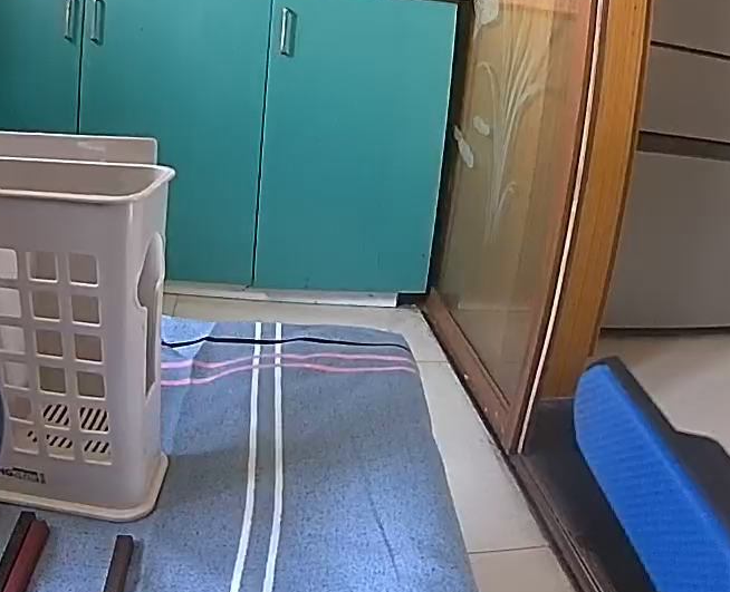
1. In terms of distance from the camera, does the surface at <628, 88> exceed the surface at <433, 152>?
(A) No (B) Yes
(A) No
2. How much further from the lens than the surface at <346, 365> is the surface at <723, 249>?
(A) 1145 millimeters (B) 1840 millimeters
(A) 1145 millimeters
3. Give me the range from the camera to the surface at <400, 321>.
(A) 575 millimeters (B) 962 millimeters (C) 344 millimeters (D) 1608 millimeters
(D) 1608 millimeters
4. quick q: the surface at <181, 582> farther from cam than the surface at <524, 153>?
(A) No (B) Yes
(A) No
5. Tell me how far it is between the surface at <628, 88> and the surface at <433, 152>.
(A) 332 millimeters (B) 546 millimeters
(B) 546 millimeters
6. distance from the surface at <400, 321> to the surface at <524, 153>?
(A) 577 millimeters (B) 1098 millimeters
(A) 577 millimeters
